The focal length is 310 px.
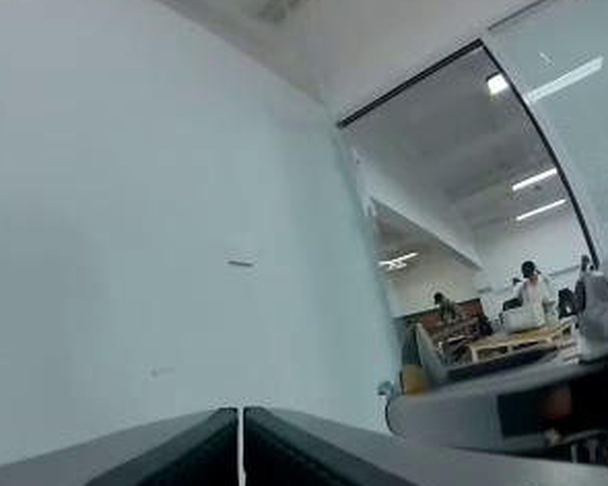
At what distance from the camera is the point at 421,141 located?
402.2 centimetres

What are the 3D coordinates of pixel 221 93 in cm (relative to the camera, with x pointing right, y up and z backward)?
(-29.4, 57.1, -109.1)

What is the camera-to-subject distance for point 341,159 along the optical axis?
179.5cm

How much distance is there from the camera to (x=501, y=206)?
20.253 ft

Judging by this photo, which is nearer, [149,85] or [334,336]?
[149,85]

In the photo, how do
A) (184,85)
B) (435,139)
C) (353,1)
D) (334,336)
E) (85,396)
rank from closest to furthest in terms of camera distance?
1. (85,396)
2. (184,85)
3. (334,336)
4. (353,1)
5. (435,139)

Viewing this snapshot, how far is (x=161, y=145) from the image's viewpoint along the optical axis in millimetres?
782

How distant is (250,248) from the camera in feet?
3.061

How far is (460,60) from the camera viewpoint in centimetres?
164.6

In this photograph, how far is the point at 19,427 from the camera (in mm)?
327

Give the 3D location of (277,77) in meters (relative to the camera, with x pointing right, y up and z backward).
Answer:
(-0.116, 0.870, -1.535)

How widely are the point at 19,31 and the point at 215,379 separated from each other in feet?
3.395

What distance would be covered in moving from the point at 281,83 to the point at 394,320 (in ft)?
4.511

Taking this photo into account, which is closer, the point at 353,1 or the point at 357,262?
the point at 357,262

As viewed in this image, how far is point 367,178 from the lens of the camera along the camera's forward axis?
2646 mm

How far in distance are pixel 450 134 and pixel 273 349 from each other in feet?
13.617

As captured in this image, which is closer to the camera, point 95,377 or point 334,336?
point 95,377

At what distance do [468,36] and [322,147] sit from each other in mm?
991

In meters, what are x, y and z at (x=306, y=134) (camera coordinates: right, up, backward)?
(0.020, 0.542, -1.537)

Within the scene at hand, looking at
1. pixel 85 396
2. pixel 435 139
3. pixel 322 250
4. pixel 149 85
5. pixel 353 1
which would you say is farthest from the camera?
pixel 435 139

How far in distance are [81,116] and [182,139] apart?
0.996ft

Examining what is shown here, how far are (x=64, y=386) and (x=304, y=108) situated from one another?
1639mm

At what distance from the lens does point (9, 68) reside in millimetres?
470
